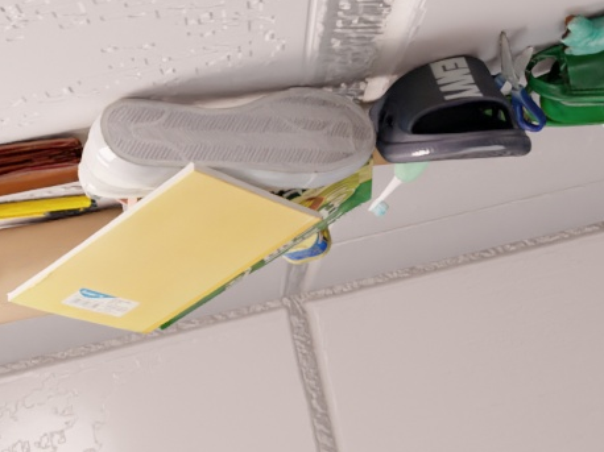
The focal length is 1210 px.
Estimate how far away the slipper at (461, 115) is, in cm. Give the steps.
Edge pixels: (374, 131), (527, 132)
True size across the view: about 12.9 cm
Size in the image = sqrt((527 - 374)^2 + (132 - 131)^2) = 153 px
Distance = focal length * true size / size in the image = 1210 * 12.9 / 153 = 102.0 cm
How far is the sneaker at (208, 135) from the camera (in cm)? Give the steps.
Edge pixels: (83, 152), (375, 134)
True size across the view: about 23.1 cm
Size in the image = sqrt((375 - 83)^2 + (152 - 134)^2) = 293 px
Distance = focal length * true size / size in the image = 1210 * 23.1 / 293 = 95.4 cm
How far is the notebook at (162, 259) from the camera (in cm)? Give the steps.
Edge pixels: (9, 297), (318, 214)
True size across the view: about 25.1 cm
Size in the image = sqrt((318 - 9)^2 + (297 - 214)^2) = 320 px
Distance = focal length * true size / size in the image = 1210 * 25.1 / 320 = 94.9 cm
